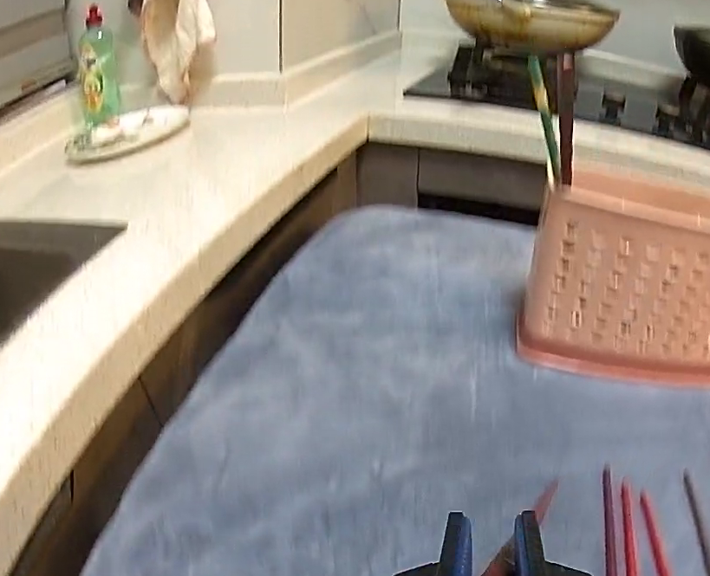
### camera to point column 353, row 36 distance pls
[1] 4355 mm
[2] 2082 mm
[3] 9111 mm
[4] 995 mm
[4] 995 mm

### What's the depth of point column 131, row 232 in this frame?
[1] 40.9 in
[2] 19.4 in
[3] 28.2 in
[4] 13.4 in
[2] 19.4 in

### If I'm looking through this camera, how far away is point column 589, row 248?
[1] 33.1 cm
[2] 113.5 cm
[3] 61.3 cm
[1] 33.1 cm

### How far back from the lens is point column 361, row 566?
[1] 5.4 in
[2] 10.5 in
[2] 10.5 in

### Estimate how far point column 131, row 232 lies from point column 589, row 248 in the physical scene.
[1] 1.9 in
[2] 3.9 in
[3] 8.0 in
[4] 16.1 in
[4] 16.1 in

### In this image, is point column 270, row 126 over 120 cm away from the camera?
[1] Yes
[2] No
[2] No

